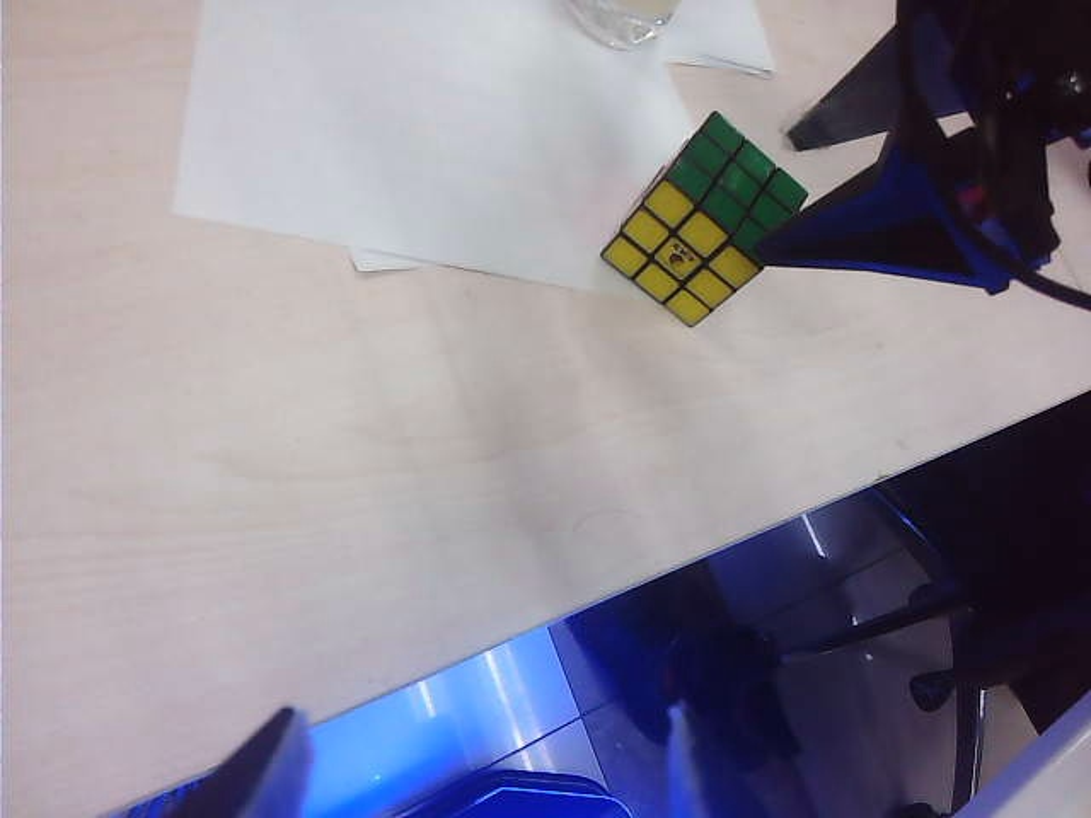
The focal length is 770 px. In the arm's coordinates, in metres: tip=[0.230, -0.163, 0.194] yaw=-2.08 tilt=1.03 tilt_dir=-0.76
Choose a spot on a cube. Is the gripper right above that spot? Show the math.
Cube: pixel (704, 242)
Spot straight below the gripper: (309, 771)
Offset right in the picture ≈ 0.123 m
Offset up in the picture ≈ 0.206 m
Picture right, in the arm's axes = (cos(yaw), sin(yaw)) = (cos(-2.08), sin(-2.08)) = (-0.487, -0.873)
Picture up, in the arm's axes = (-sin(yaw), cos(yaw)) = (0.873, -0.487)
Move = offset right · picture right + offset up · picture up = 0.123 · (-0.487, -0.873) + 0.206 · (0.873, -0.487) = (0.120, -0.208) m
New position = tip + move = (0.230, -0.163) + (0.120, -0.208) = (0.350, -0.371) m
Length of the move = √(0.120² + (-0.208)²) = 0.240 m
Lined up (within 0.02 m)? 0.240 ≥ 0.02, so no
